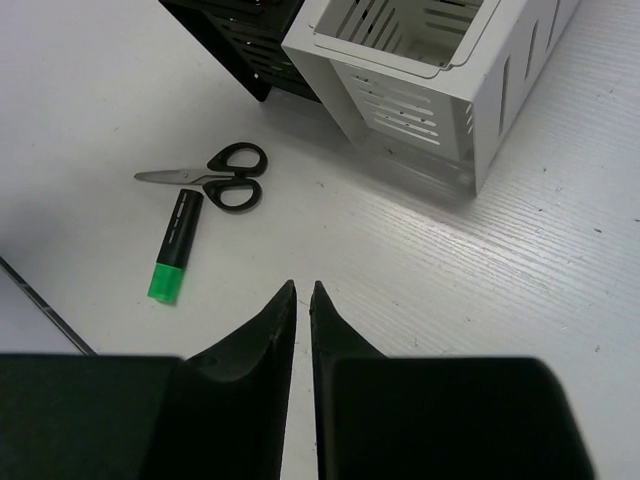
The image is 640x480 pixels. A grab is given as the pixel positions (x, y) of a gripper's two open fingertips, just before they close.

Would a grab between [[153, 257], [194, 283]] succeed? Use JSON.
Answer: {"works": true}

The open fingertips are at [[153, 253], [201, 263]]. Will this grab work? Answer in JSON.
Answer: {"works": true}

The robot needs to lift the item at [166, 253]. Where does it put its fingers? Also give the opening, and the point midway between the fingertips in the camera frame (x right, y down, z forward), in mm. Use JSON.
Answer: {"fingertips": [[150, 269], [206, 237]], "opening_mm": 68, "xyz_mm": [-133, 7, 364]}

